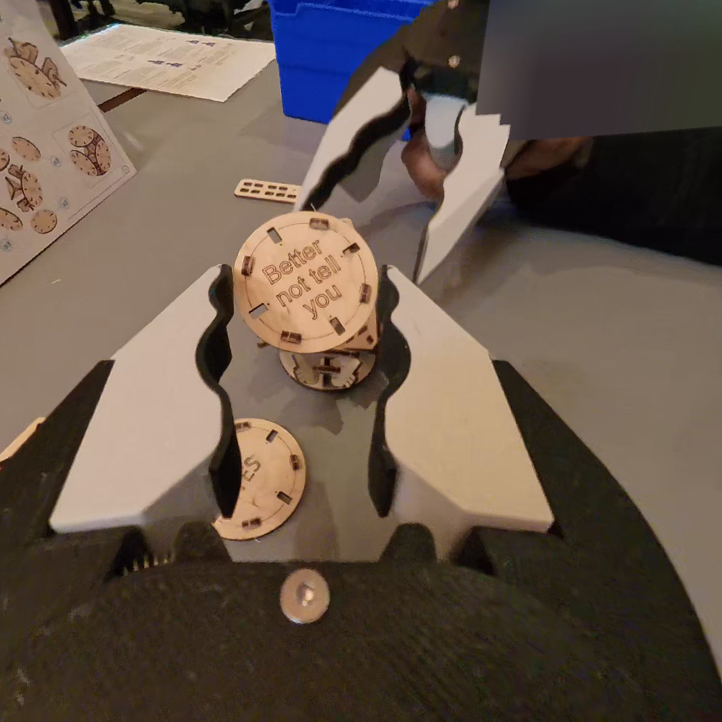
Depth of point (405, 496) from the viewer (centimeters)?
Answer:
Roughly 7.5 centimeters.
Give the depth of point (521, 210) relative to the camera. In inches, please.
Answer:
Maybe 13.5 inches.
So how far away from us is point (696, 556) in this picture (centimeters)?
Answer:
I'd estimate 19.6 centimeters.
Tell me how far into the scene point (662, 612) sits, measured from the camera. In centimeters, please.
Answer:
6.2 centimeters or so.
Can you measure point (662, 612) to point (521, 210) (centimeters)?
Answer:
Best guess: 33.3 centimeters.
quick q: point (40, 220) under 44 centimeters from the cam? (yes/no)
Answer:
yes
